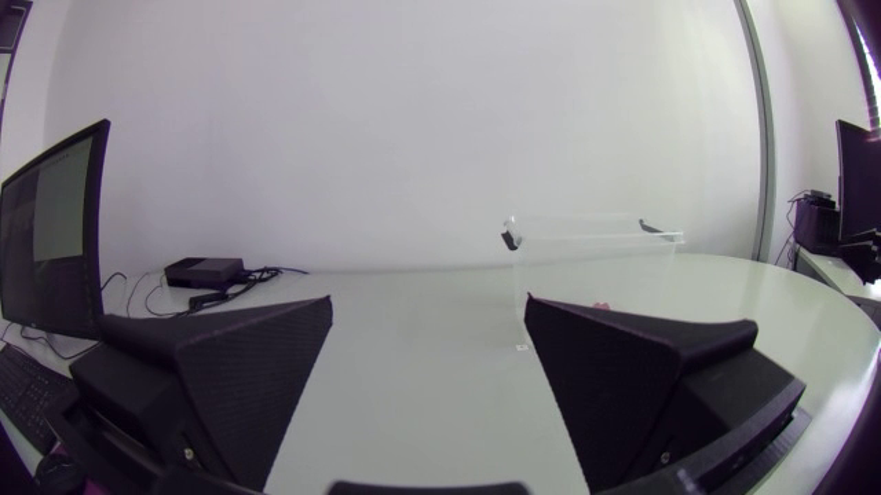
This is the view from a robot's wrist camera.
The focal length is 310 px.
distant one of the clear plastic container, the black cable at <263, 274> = black cable
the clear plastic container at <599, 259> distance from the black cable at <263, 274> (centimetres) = 79
